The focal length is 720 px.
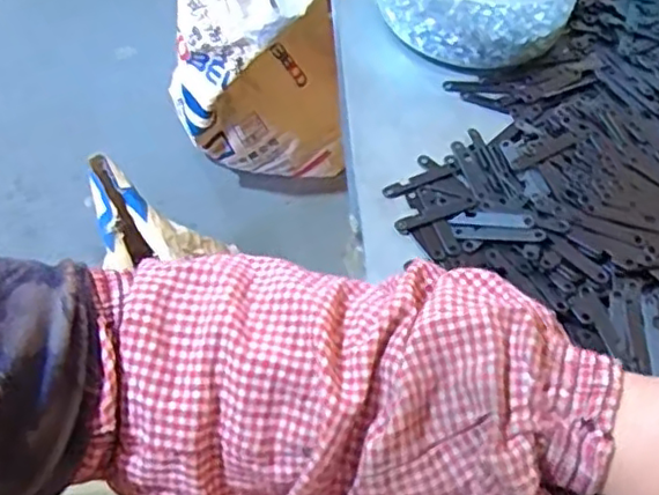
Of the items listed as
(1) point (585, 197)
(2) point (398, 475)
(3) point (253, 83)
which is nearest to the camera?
(2) point (398, 475)

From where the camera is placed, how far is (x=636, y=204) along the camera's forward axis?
0.410 m

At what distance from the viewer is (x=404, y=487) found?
0.295 meters

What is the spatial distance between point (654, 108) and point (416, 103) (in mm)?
158

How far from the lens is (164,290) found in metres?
0.327

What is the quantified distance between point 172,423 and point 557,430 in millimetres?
157

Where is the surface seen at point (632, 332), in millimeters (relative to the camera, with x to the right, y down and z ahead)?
(159, 44, 378)

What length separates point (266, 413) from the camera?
0.310 metres

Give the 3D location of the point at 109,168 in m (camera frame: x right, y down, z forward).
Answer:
(-0.334, -0.122, 1.093)

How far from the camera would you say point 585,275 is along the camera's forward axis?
393 millimetres

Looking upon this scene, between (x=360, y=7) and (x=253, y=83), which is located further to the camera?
(x=253, y=83)

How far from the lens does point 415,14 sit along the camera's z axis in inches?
18.71

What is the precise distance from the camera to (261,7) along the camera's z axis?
1.005 m

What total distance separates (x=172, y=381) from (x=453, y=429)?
0.389 feet

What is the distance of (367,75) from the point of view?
48.9 cm

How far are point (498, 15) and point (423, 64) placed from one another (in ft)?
0.201

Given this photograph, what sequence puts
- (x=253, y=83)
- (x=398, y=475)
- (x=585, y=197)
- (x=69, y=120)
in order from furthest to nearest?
(x=69, y=120) → (x=253, y=83) → (x=585, y=197) → (x=398, y=475)

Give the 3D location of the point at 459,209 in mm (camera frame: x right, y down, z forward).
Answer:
(78, -23, 427)

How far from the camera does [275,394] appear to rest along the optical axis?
309 millimetres

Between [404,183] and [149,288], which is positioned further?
[404,183]

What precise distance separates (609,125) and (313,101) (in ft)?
3.276

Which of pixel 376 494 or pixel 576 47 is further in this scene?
pixel 576 47

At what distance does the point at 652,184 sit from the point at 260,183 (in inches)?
44.48
